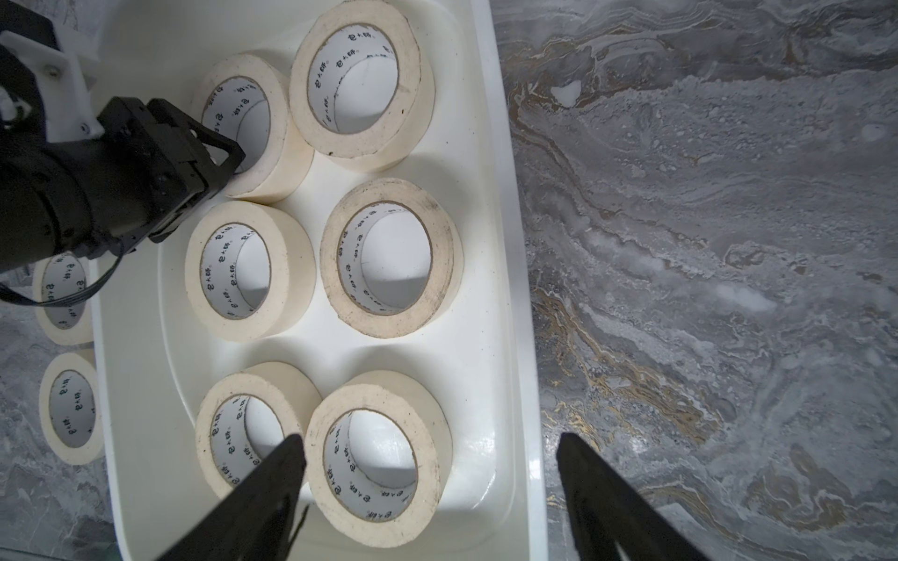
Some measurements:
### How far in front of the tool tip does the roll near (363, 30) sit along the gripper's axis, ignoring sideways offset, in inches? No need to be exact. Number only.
10

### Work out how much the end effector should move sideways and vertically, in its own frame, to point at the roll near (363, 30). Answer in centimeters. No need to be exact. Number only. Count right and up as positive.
[-6, 14]

